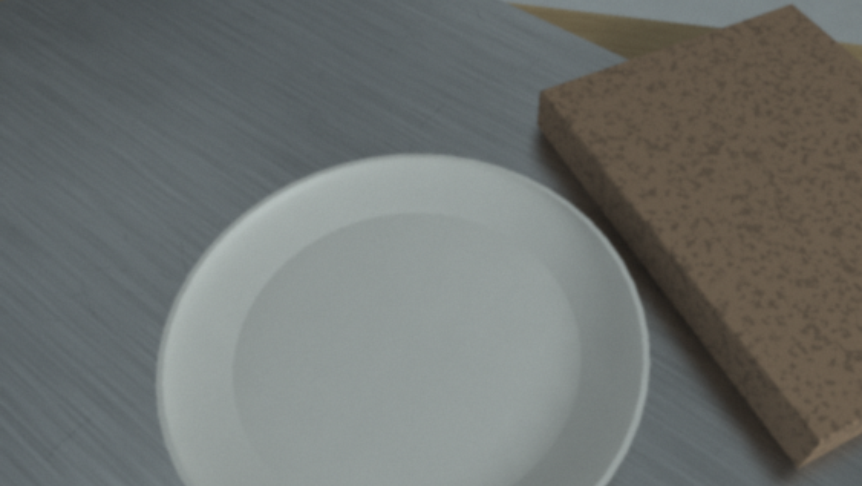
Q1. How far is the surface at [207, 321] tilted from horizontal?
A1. 24°.

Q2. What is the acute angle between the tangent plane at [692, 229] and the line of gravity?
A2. 90°.

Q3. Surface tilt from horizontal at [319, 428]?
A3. 0°.

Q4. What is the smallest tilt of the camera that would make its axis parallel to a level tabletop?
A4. 53°.

